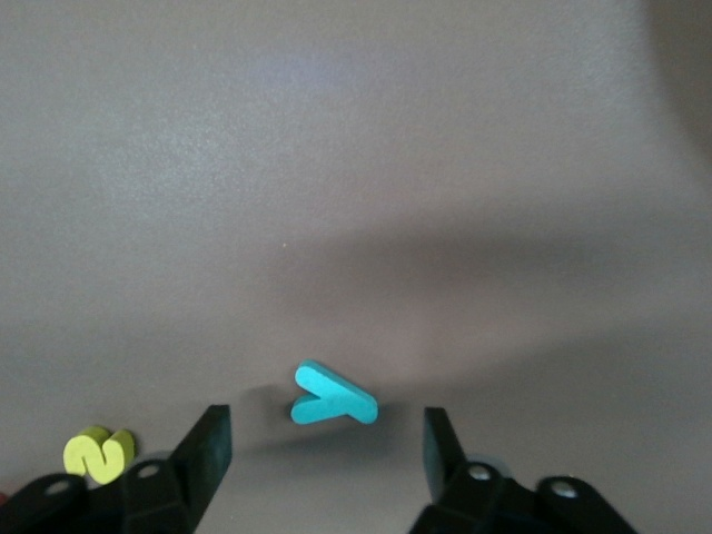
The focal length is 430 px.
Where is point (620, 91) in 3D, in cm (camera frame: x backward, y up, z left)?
(-14.8, 6.2, -9.1)

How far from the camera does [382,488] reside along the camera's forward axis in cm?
17.5

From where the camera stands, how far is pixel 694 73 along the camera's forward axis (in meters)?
0.146

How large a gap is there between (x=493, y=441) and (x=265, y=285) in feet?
0.356

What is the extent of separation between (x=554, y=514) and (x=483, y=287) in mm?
81

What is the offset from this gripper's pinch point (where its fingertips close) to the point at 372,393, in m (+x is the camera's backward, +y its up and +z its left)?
(-0.005, 0.011, -0.016)

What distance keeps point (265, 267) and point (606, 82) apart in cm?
13.8

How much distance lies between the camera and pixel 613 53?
14.6 centimetres

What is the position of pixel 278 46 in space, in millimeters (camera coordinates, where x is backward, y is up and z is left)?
(-151, 78, 28)

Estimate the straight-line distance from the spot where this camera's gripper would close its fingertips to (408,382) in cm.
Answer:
3.4

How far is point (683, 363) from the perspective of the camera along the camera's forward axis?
16.2cm

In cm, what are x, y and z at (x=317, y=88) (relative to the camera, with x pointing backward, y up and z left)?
(-15.2, 6.4, 1.5)

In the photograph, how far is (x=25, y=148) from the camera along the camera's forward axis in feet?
0.524

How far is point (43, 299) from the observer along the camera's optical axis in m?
0.168

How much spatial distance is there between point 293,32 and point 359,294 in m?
0.096

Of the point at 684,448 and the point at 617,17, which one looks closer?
the point at 617,17

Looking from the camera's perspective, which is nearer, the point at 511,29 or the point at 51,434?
the point at 511,29

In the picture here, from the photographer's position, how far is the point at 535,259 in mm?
158

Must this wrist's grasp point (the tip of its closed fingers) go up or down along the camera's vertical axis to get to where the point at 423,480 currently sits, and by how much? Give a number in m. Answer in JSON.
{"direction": "down", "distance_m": 0.026}

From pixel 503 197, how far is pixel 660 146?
0.057 metres

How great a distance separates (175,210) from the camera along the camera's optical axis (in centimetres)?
16.1

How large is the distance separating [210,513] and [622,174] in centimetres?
21.0

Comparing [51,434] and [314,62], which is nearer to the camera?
[314,62]

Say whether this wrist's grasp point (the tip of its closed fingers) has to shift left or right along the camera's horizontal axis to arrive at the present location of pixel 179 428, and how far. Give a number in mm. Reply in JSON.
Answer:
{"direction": "left", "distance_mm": 62}

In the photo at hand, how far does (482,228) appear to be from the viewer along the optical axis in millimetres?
157
